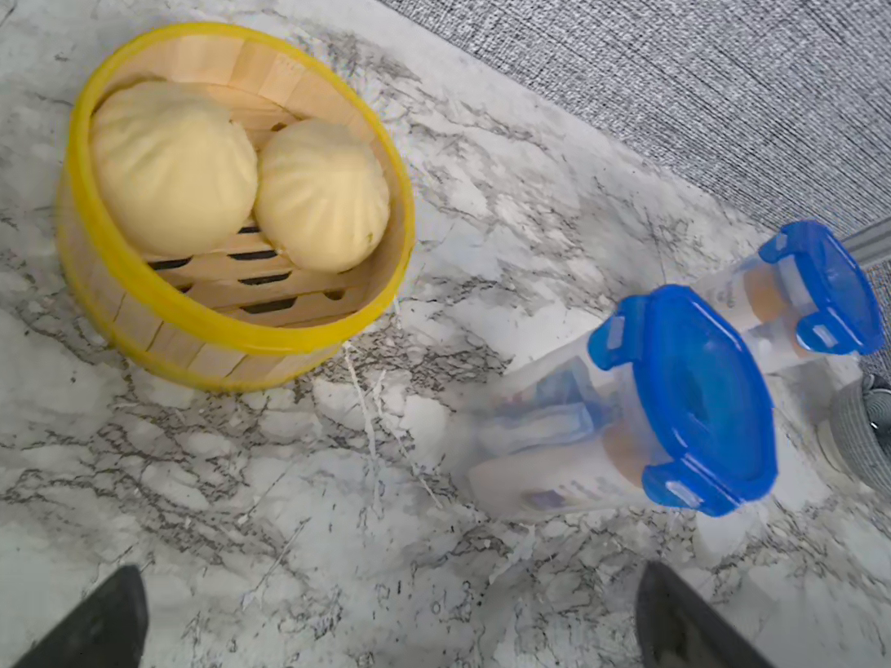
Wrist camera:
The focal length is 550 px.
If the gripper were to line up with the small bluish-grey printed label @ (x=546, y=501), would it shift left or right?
Right
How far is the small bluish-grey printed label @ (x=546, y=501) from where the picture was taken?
27.0 cm
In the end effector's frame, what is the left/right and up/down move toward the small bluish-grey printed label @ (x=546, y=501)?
Right: 8.1 cm and down: 12.5 cm
